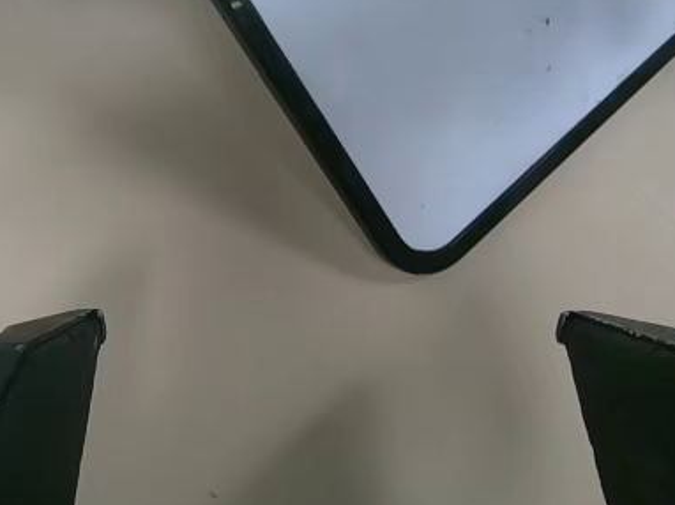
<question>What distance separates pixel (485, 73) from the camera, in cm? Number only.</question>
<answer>13.8</answer>
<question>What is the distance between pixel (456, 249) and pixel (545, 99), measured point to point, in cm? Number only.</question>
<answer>3.6</answer>
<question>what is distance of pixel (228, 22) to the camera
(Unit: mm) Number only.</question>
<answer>119</answer>
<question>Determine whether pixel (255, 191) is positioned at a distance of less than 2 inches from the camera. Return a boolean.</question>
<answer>False</answer>
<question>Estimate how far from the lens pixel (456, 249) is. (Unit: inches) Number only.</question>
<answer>5.5</answer>
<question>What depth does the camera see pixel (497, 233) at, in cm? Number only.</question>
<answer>14.6</answer>
